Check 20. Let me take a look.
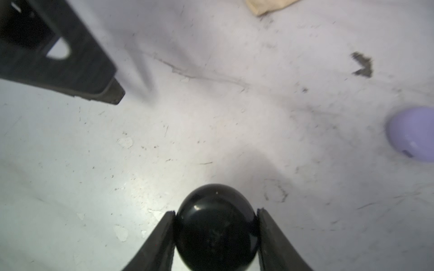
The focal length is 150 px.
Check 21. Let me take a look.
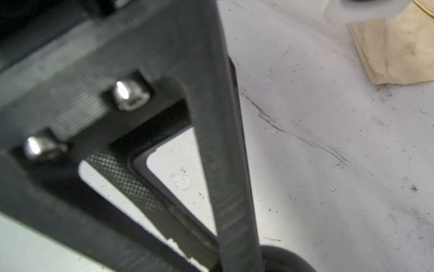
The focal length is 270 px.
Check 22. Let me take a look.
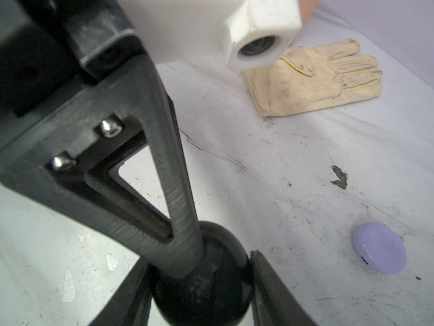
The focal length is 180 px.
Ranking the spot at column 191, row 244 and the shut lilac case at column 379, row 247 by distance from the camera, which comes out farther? the shut lilac case at column 379, row 247
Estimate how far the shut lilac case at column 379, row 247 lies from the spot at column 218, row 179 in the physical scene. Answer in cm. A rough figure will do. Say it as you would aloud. nineteen centimetres
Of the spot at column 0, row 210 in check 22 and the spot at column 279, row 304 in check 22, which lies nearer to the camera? the spot at column 279, row 304 in check 22
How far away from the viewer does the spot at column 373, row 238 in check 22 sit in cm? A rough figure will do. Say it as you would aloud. twenty-three centimetres
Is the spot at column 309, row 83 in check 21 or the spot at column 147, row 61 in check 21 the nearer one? the spot at column 147, row 61 in check 21
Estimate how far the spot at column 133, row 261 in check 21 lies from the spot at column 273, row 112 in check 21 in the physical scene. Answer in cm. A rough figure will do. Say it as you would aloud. twenty-two centimetres
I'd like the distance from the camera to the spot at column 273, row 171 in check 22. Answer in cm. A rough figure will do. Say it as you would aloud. twenty-six centimetres
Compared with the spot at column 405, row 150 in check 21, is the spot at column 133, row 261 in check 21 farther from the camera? no
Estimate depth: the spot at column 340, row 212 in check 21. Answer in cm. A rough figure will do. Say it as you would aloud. twenty-one centimetres
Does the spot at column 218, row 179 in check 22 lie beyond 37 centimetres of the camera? no
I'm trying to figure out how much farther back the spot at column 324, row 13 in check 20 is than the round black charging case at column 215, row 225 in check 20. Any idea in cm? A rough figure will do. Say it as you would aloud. eleven centimetres
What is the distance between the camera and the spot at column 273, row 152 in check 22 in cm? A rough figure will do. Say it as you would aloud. twenty-eight centimetres
